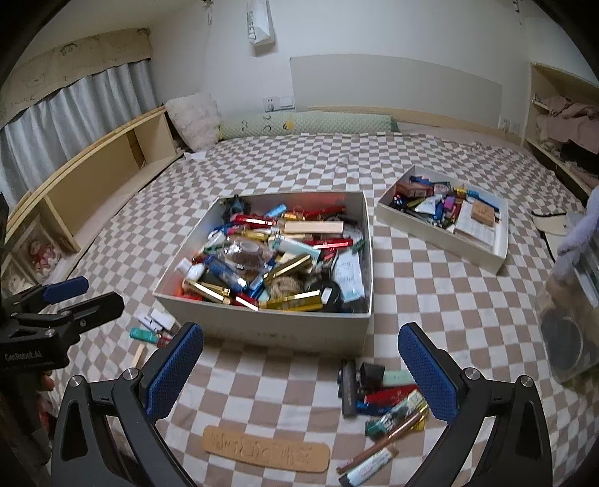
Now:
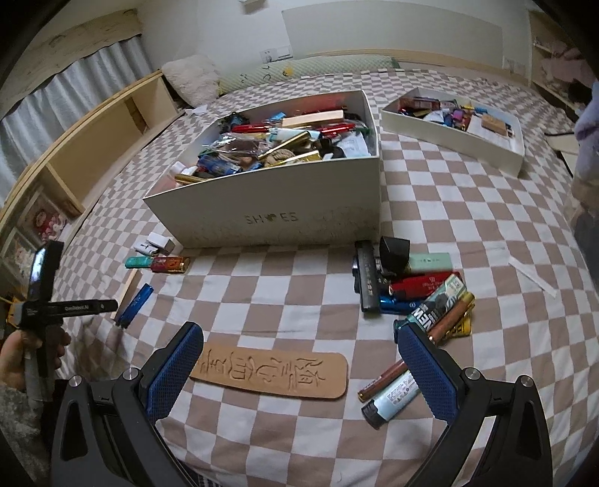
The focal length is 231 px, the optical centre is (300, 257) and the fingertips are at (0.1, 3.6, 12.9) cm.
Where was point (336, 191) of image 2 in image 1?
[330, 331]
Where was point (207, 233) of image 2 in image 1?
[213, 330]
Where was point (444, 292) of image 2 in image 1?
[406, 404]
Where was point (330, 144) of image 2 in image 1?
[330, 274]
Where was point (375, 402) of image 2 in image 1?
[348, 475]
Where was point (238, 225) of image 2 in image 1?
[243, 334]
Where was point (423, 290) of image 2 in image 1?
[390, 402]
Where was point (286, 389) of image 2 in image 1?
[285, 465]
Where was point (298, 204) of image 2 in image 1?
[297, 332]
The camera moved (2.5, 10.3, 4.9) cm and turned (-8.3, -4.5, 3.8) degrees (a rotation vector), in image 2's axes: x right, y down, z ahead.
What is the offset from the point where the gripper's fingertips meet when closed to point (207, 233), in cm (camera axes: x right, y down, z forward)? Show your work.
Same point in image 1: (213, 330)
Lens distortion: too large to triangulate
Depth ≈ 28.5 cm
Right of the camera ≈ -12.3 cm
Down from the camera ≈ -3.1 cm
From the fingertips = (right, down, depth) - fingertips = (-12.3, -3.1, 28.5) - (0.1, 3.6, 12.9) = (-12.4, -6.7, 15.6) cm
Would closing now pinch that exact spot? no
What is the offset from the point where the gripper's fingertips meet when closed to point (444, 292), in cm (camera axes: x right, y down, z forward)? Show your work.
Same point in image 1: (406, 404)
Lens distortion: too large to triangulate
Depth ≈ 17.6 cm
Right of the camera ≈ 12.9 cm
Down from the camera ≈ 3.1 cm
From the fingertips = (right, down, depth) - fingertips = (12.9, 3.1, 17.6) - (0.1, 3.6, 12.9) = (12.8, -0.5, 4.7) cm
Would closing now pinch that exact spot? no
